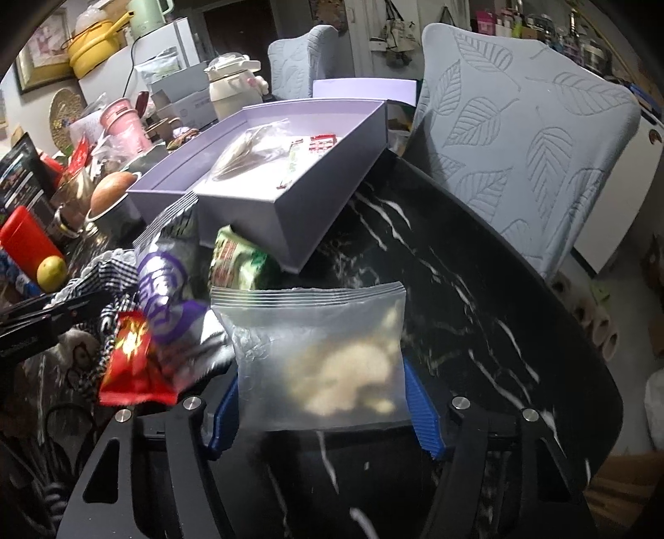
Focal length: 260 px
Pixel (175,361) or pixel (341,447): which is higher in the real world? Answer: pixel (175,361)
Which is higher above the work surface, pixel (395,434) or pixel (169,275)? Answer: pixel (169,275)
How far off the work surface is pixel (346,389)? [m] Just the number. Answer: 0.020
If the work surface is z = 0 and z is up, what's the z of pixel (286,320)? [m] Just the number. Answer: 0.036
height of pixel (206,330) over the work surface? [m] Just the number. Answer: 0.032
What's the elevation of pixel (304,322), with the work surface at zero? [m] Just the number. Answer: 0.033
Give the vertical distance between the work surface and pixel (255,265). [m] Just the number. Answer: 0.025
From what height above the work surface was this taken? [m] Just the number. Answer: 0.130
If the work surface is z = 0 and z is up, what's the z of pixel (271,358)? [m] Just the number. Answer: 0.033
